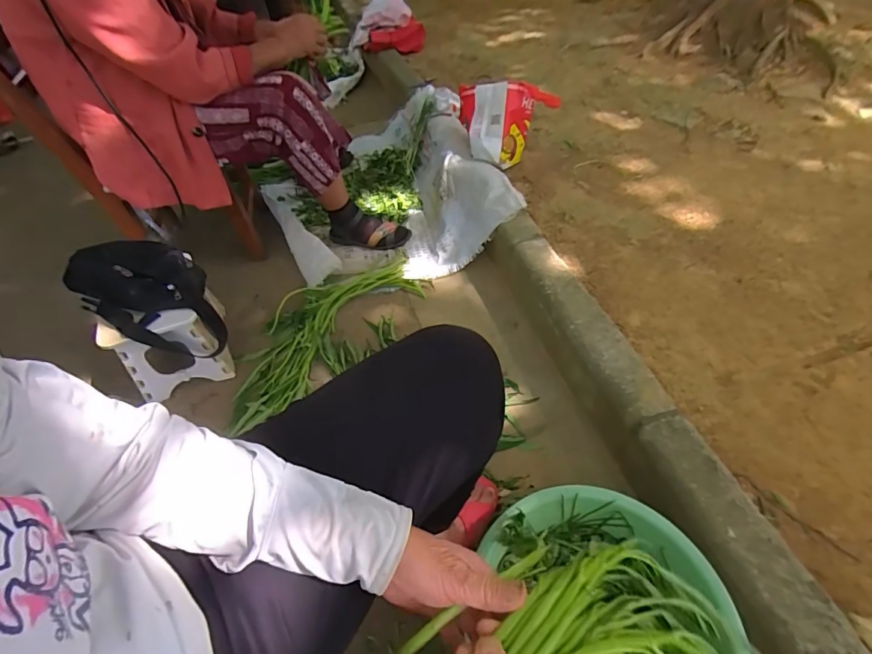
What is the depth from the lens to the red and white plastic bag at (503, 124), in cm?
126.3
